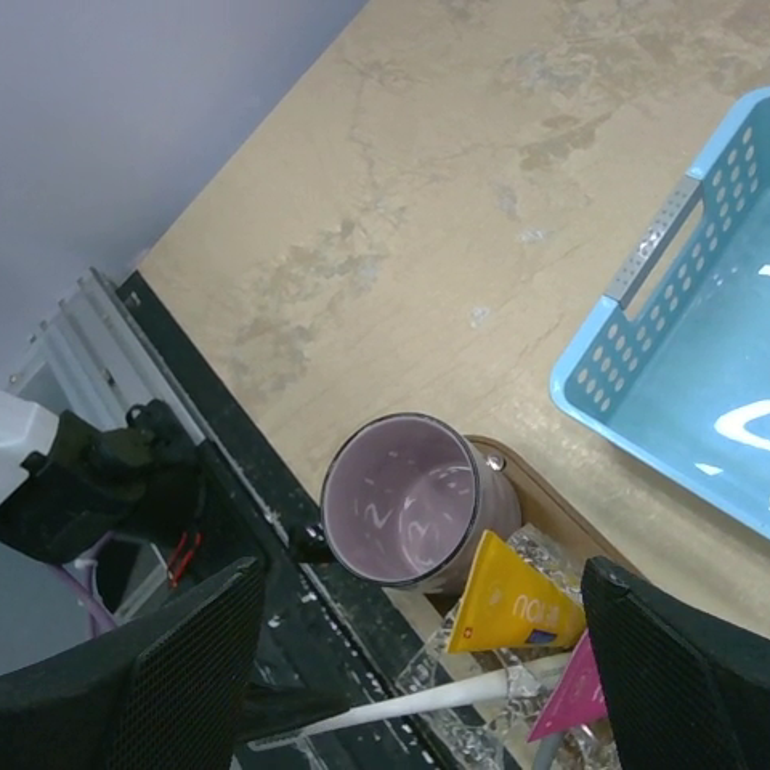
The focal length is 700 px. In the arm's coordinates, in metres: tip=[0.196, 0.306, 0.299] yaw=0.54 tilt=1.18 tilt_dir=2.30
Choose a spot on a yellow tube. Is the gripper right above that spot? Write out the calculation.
Yellow tube: pixel (518, 613)
Where the gripper would land: (644, 641)
Offset right in the image ≈ -0.027 m
Offset up in the image ≈ 0.005 m
Image right, in the arm's axes = (cos(yaw), sin(yaw)) = (cos(0.54), sin(0.54)) = (0.858, 0.514)
Image up, in the arm's axes = (-sin(yaw), cos(yaw)) = (-0.514, 0.858)
Move = offset right * image right + offset up * image up = -0.027 * (0.858, 0.514) + 0.005 * (-0.514, 0.858) = (-0.026, -0.010) m
New position = tip + move = (0.196, 0.306) + (-0.026, -0.010) = (0.170, 0.296) m
Distance to move = sqrt((-0.026)^2 + (-0.010)^2) = 0.028 m
Lined up (within 0.02 m)? 0.028 >= 0.02, so no
